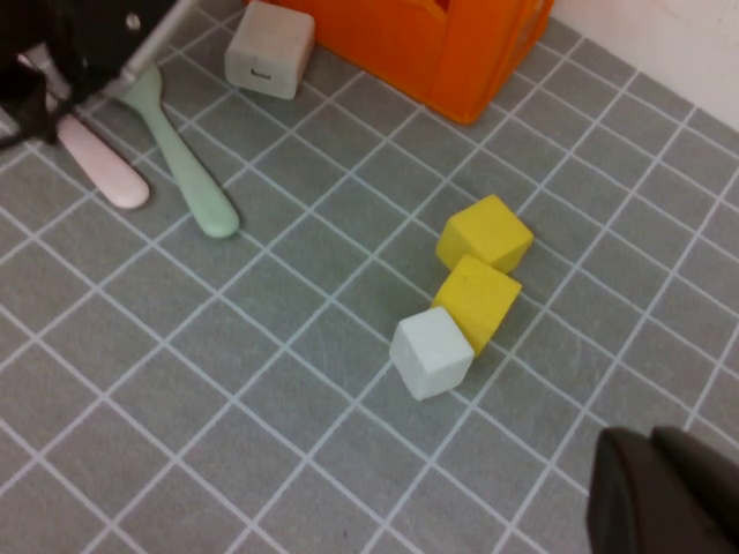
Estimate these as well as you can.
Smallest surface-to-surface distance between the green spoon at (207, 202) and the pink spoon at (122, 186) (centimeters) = 1.7
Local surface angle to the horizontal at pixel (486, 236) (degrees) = 1
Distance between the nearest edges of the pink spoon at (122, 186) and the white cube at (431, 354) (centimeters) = 16.6
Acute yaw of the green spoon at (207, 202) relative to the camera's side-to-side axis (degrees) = 62
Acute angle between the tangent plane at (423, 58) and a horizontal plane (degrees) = 90
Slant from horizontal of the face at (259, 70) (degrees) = 82
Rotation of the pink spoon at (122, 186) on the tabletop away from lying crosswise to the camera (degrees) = 44
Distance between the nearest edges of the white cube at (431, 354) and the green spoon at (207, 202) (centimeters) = 11.6
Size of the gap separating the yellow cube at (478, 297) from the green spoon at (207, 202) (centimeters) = 12.5
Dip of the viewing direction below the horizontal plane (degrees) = 58
